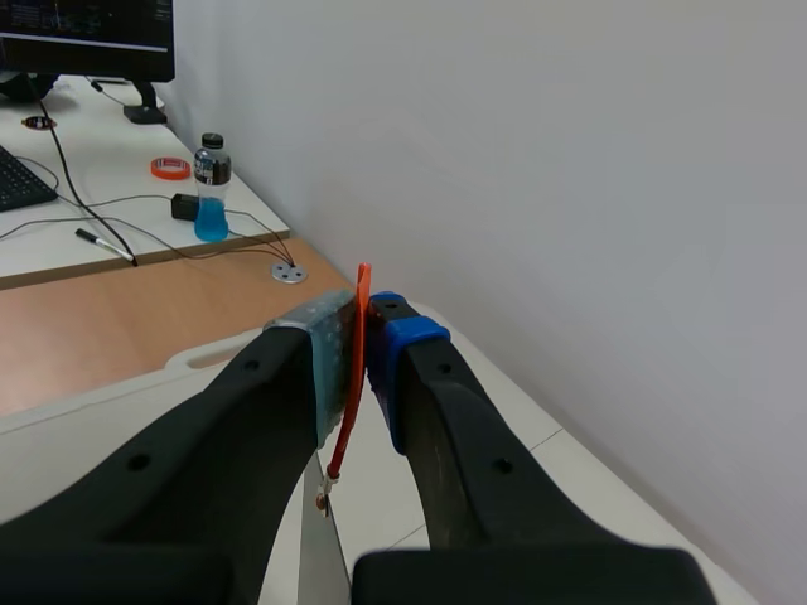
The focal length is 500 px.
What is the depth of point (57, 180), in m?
1.066
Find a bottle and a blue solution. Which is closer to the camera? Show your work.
Bottle: pixel (211, 163), depth ≈ 94.0 cm
Blue solution: pixel (211, 227), depth ≈ 103.7 cm
Depths: 94.0 < 103.7
Closer to the camera: bottle
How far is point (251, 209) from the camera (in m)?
1.170
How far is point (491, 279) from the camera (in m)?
0.774
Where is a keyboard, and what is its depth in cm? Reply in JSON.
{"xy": [23, 189], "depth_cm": 98.8}
